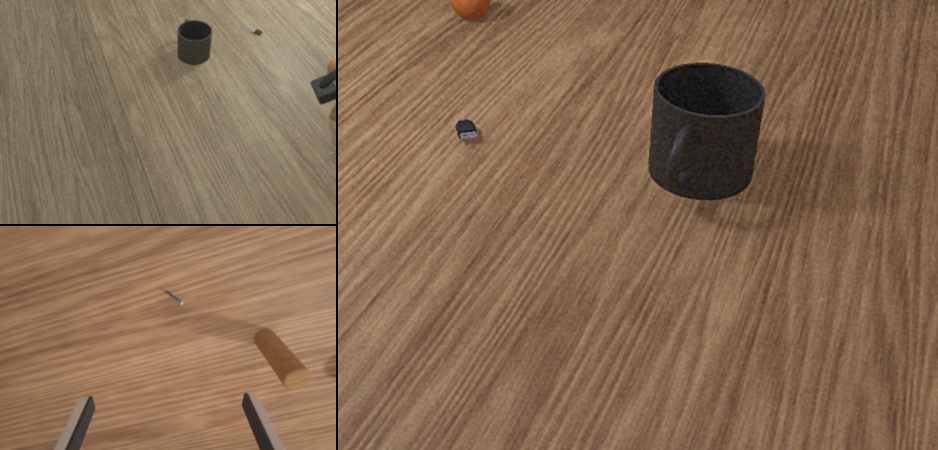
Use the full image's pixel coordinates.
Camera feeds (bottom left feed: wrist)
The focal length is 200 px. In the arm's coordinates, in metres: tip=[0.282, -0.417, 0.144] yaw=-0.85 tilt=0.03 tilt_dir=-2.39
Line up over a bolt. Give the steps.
Bolt: pixel (174, 297)
Where the gripper would land: (168, 314)
Error right in the picture ≈ 0.006 m
Error up in the picture ≈ 0.021 m
Picture right, in the arm's axes = (cos(yaw), sin(yaw)) = (cos(-0.85), sin(-0.85)) = (0.660, -0.751)
Picture up, in the arm's axes = (-sin(yaw), cos(yaw)) = (0.751, 0.660)
Move = error right * picture right + error up * picture up = 0.006 * (0.660, -0.751) + 0.021 * (0.751, 0.660) = (0.020, 0.009) m
Target = tip + move = (0.282, -0.417) + (0.020, 0.009) = (0.302, -0.408) m
Length of the move = sqrt(0.020^2 + 0.009^2) = 0.022 m
Lined up before moving (within 0.02 m)? 0.022 >= 0.02, so no
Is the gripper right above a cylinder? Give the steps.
Cylinder: pixel (282, 360)
Where the gripper would land: (168, 314)
Error right in the picture ≈ 0.105 m
Error up in the picture ≈ -0.020 m
Picture right, in the arm's axes = (cos(yaw), sin(yaw)) = (cos(-0.85), sin(-0.85)) = (0.660, -0.751)
Picture up, in the arm's axes = (-sin(yaw), cos(yaw)) = (0.751, 0.660)
Move = error right * picture right + error up * picture up = 0.105 * (0.660, -0.751) + (-0.020) * (0.751, 0.660) = (0.054, -0.092) m
Target = tip + move = (0.282, -0.417) + (0.054, -0.092) = (0.336, -0.509) m
Length of the move = sqrt(0.054^2 + (-0.092)^2) = 0.107 m
Lined up (within 0.02 m)? 0.107 >= 0.02, so no
